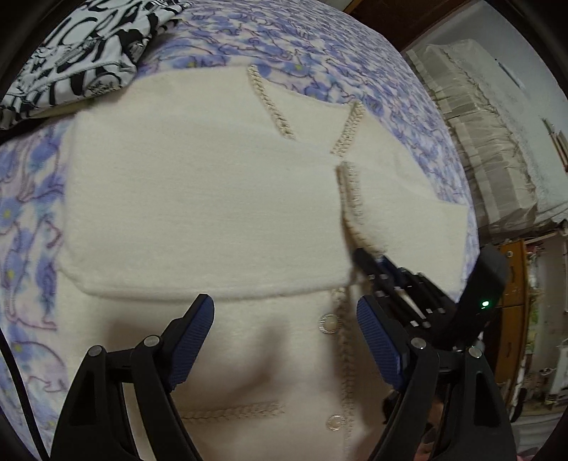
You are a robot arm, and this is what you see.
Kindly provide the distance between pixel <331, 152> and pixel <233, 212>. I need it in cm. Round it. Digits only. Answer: 16
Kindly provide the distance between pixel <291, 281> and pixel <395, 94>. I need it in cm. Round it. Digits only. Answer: 61
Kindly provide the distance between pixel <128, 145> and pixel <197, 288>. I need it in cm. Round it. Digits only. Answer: 15
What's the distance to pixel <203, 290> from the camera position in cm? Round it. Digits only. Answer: 17
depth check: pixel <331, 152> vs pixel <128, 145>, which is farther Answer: pixel <331, 152>
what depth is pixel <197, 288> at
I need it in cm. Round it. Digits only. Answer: 17
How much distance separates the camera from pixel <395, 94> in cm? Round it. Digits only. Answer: 47
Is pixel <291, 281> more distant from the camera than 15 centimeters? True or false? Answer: true
